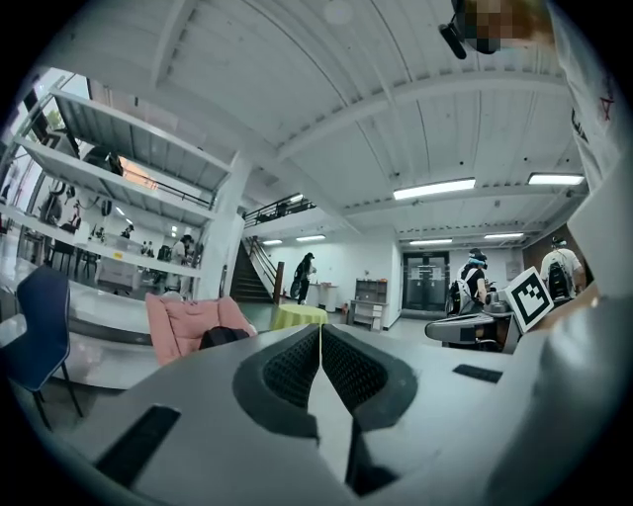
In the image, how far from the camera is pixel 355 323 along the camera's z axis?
3.799 meters

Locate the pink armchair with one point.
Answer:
(180, 325)

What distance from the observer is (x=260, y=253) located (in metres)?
5.312

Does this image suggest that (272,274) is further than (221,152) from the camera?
Yes

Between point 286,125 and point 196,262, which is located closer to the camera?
point 196,262

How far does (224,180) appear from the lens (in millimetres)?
1150

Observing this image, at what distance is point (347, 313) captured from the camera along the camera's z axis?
12.487ft

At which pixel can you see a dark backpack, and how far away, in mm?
[225, 337], 646 mm

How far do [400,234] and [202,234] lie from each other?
5.015 meters

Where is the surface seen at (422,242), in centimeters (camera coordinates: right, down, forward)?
(300.6, -23.1, 380.4)

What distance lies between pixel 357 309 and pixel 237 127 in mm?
4567

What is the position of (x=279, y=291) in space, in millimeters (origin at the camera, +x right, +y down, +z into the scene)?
(-1155, 1197, 4249)

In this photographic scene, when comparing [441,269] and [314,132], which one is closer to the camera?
[314,132]

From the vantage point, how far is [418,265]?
17.850 feet

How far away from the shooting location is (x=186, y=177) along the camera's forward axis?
1.112 m

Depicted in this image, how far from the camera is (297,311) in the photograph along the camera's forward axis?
160.0 centimetres

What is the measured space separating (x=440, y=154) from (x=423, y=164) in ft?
0.968

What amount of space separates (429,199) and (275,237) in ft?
16.981

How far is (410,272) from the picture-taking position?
18.275ft
